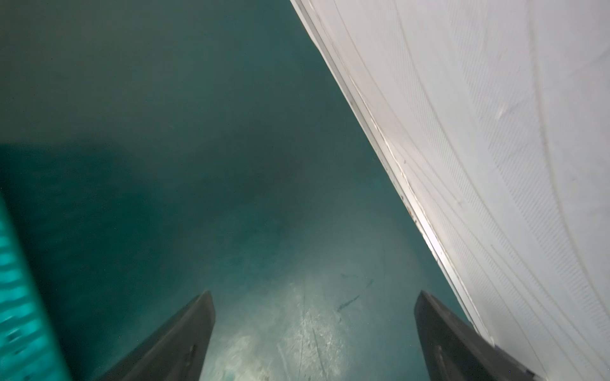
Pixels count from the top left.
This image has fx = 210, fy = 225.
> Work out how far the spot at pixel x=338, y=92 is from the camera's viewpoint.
From the viewpoint of this photo, the spot at pixel x=338, y=92 is 0.234 m away.
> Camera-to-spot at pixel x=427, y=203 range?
Along the camera's viewing axis, the spot at pixel x=427, y=203 is 0.242 m out.
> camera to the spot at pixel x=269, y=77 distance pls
Seen from the camera, the spot at pixel x=269, y=77 lies at a depth of 0.215 m.
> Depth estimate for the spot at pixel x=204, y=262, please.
The image puts the spot at pixel x=204, y=262 at a depth of 0.176 m.
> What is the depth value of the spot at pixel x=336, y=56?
The camera is separated from the spot at pixel x=336, y=56 by 0.241 m.
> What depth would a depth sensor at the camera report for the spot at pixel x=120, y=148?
The distance between the lens and the spot at pixel x=120, y=148 is 0.173 m.
